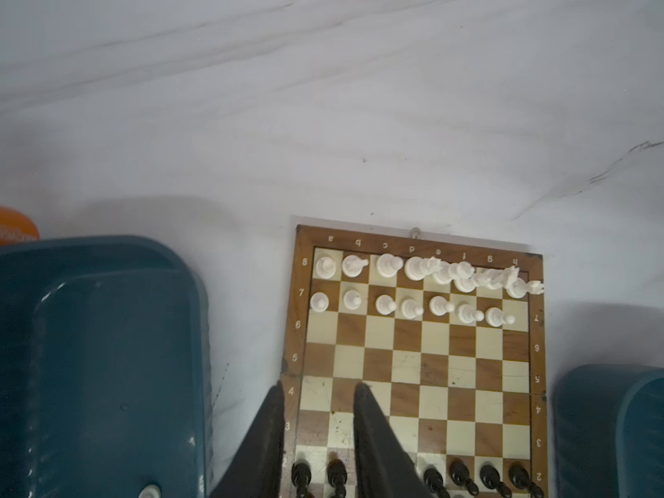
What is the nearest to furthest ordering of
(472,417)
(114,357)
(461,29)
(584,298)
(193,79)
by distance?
1. (114,357)
2. (472,417)
3. (193,79)
4. (584,298)
5. (461,29)

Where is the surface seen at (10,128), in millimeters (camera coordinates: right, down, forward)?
(-298, -104, 244)

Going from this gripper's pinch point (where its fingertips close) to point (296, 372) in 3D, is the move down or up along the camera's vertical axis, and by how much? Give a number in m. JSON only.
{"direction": "down", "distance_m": 0.048}

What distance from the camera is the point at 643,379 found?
22.0cm

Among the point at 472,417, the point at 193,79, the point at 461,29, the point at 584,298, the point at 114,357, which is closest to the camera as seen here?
the point at 114,357

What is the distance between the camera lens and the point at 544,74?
1.067ft

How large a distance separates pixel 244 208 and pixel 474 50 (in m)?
0.306

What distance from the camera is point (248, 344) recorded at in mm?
248

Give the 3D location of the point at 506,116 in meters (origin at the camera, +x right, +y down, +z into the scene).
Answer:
(0.192, -0.137, 0.312)

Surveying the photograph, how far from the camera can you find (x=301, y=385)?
0.235 meters

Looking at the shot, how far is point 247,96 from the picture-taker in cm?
27.7

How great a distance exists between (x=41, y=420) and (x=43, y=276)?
10.8cm

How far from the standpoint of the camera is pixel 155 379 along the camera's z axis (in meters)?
0.232

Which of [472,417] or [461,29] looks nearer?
[472,417]

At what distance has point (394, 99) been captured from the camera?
29.7cm

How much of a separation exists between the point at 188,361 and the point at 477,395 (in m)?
0.253

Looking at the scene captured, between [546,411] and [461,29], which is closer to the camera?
[546,411]

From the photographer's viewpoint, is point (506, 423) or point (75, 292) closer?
point (75, 292)

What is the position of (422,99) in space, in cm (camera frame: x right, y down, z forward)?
(9.7, -15.1, 30.1)

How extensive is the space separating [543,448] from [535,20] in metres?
0.427

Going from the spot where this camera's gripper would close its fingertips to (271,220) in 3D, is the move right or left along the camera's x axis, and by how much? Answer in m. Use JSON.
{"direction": "left", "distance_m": 0.054}

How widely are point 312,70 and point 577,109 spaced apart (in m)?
0.303

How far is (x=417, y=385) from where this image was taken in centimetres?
24.9

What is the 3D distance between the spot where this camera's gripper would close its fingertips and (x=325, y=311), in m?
0.150

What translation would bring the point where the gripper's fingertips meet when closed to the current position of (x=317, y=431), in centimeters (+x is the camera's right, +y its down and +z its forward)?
(-0.8, 9.1, 13.8)

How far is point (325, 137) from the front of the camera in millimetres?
282

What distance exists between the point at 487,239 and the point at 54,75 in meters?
0.452
